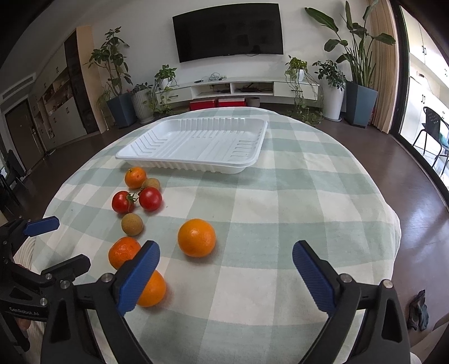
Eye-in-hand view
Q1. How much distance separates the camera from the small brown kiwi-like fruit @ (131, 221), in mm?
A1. 178 mm

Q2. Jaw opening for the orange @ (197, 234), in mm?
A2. 35 mm

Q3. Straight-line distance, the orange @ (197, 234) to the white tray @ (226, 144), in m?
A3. 0.236 m

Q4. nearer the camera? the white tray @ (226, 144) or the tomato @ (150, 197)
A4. The tomato

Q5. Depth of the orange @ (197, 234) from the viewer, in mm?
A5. 147 mm

